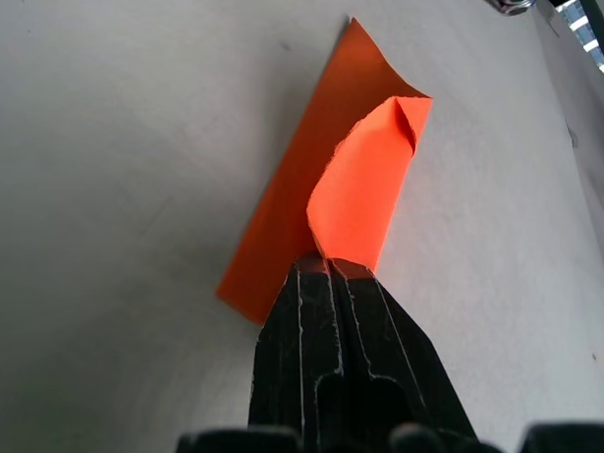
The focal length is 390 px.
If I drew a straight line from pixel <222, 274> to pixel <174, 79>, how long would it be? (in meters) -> 0.050 meters
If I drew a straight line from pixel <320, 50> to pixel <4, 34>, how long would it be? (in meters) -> 0.095 meters
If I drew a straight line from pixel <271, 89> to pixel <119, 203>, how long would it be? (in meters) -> 0.059 meters
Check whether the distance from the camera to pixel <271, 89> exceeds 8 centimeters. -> yes
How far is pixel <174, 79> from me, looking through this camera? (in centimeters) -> 9.5 centimeters
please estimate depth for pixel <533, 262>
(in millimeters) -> 198 millimeters
